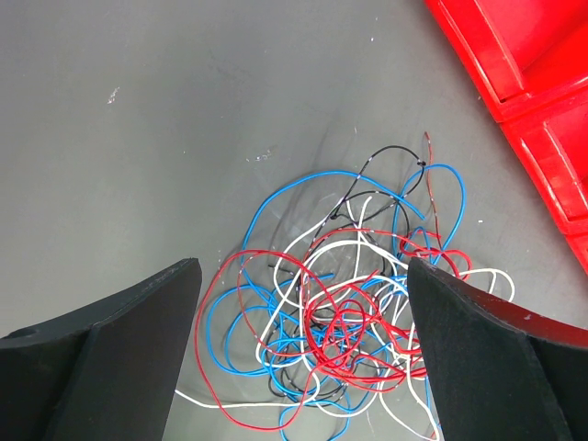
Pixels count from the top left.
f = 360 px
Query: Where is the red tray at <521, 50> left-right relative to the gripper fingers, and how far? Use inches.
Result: 7.2 inches to the right, roughly.
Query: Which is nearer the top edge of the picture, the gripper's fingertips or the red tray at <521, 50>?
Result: The red tray at <521, 50> is closer to the top edge than the gripper's fingertips.
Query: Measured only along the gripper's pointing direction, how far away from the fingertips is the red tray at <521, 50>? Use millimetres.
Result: Roughly 221 millimetres ahead of the tips.
